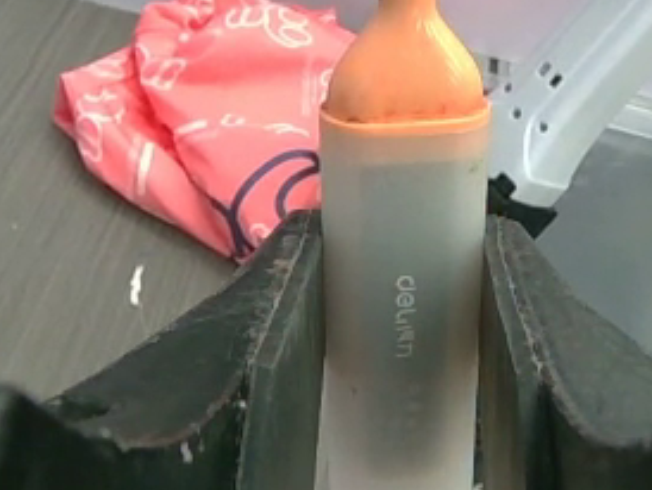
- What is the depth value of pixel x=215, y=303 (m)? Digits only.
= 0.107
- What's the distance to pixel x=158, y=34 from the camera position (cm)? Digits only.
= 69.1
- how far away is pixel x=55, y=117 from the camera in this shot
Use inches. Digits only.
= 27.3
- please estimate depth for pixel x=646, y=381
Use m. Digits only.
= 0.081
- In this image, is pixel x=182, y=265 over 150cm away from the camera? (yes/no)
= No
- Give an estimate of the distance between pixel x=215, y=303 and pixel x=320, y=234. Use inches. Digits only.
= 1.2
